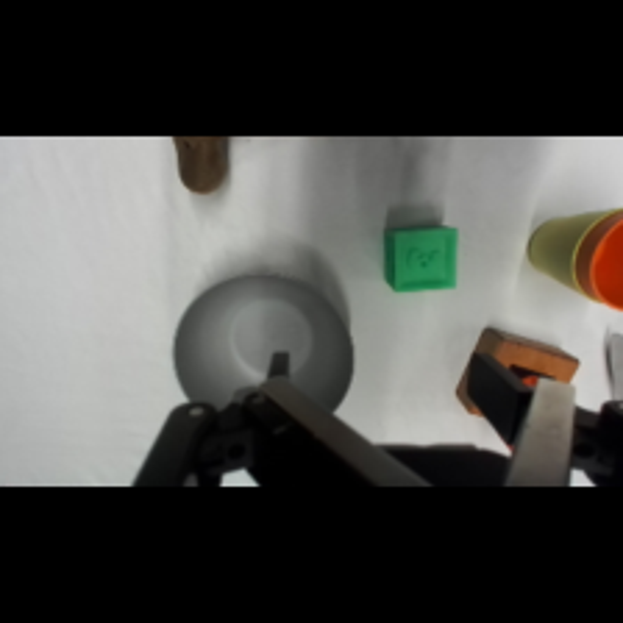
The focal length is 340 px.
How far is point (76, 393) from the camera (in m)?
0.400
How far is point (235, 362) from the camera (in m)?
0.382
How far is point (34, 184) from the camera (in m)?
0.336
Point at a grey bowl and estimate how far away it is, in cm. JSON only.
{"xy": [262, 340], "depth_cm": 37.7}
